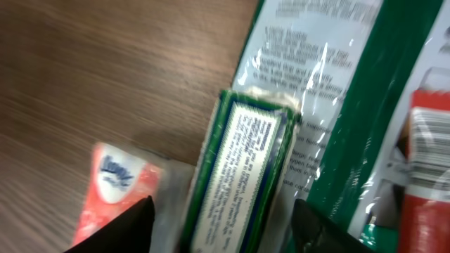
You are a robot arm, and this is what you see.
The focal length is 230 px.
After a quarter turn counterclockwise, is the red tube above or below the flat green package? above
Which side of centre, left or right, is the only one the orange Kleenex pack is present in? left
Which side of the red tube do I put my fingers on to slide it closer to the gripper, left or right, in the camera view? right
Which image half, left or right, should the arm drop a lid in so it is on the other side from the orange Kleenex pack? right
